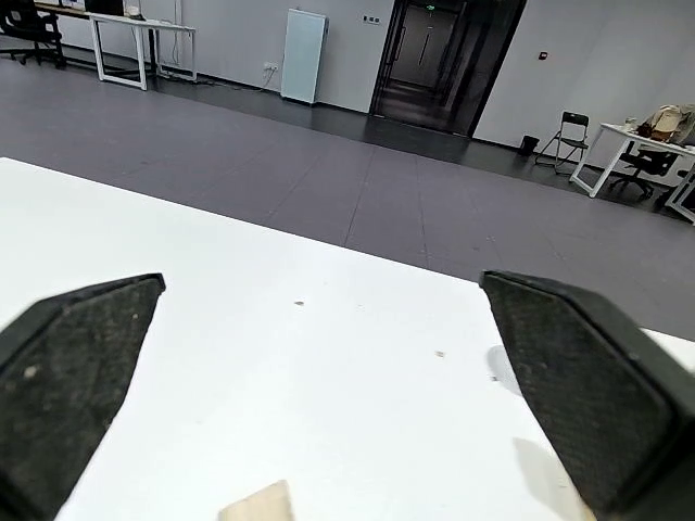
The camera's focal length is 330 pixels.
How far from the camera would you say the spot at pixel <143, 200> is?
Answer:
I'd estimate 433 mm.
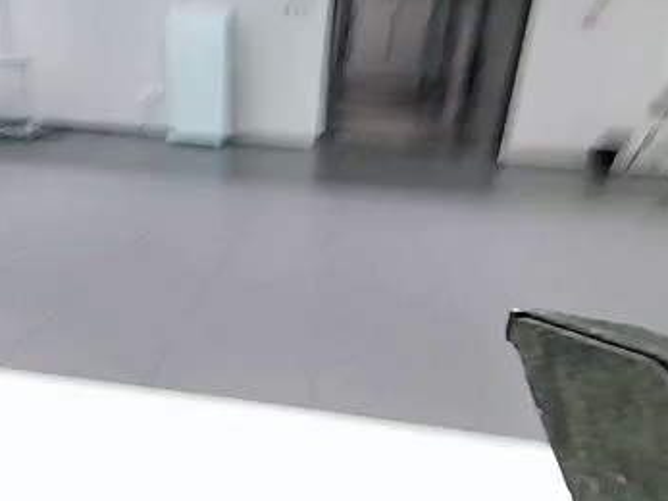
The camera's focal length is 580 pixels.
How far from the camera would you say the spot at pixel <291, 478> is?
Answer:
I'd estimate 375 mm.
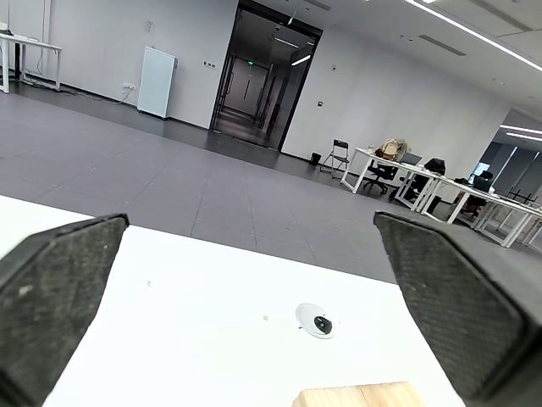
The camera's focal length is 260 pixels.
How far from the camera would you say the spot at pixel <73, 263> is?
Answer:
I'd estimate 70 mm.
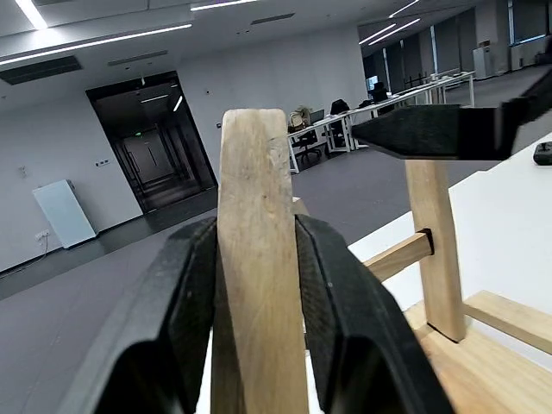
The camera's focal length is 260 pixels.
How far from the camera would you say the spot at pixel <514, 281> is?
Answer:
I'd estimate 305 mm.
